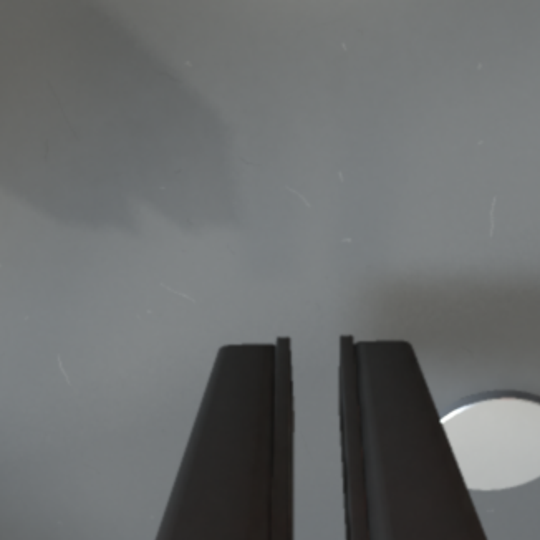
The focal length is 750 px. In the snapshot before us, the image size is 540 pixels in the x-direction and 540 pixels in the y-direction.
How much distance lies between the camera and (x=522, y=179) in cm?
8.3

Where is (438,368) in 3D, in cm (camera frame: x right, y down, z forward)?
(2.3, 1.4, 10.2)

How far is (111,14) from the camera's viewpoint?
74mm

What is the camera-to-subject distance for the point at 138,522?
128 mm

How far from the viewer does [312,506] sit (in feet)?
0.404

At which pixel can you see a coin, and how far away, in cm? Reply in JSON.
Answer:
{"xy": [504, 438], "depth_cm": 10.8}

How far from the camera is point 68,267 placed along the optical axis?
0.308 feet

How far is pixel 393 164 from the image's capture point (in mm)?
83

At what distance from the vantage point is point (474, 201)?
8.5 cm

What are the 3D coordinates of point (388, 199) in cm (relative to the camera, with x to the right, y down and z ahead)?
(1.4, -0.8, 8.6)

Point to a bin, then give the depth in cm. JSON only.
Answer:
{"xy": [310, 173], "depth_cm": 8.4}

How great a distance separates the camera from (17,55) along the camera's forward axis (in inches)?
3.04
